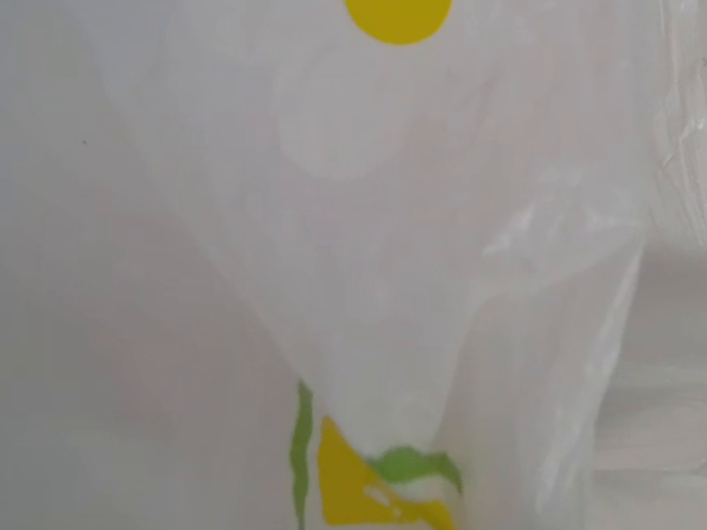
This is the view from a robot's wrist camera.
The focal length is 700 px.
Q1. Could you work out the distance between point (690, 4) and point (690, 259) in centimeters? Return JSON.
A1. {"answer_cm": 11}

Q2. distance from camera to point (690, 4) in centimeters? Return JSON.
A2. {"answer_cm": 28}

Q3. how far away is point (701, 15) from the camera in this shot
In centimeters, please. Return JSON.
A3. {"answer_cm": 28}

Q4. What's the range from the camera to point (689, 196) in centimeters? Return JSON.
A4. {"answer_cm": 26}

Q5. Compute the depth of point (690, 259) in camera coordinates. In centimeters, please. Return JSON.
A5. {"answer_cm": 25}

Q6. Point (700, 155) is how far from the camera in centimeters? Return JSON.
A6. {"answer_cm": 26}

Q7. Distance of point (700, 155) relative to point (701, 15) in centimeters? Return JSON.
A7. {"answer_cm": 7}

